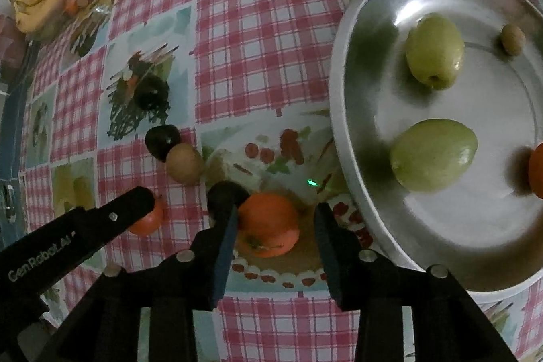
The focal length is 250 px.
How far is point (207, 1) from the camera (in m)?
0.186
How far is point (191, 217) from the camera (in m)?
0.163
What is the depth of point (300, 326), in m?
0.132
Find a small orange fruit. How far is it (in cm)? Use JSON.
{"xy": [269, 219], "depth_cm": 11.3}
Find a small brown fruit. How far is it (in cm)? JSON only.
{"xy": [184, 161], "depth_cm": 14.5}
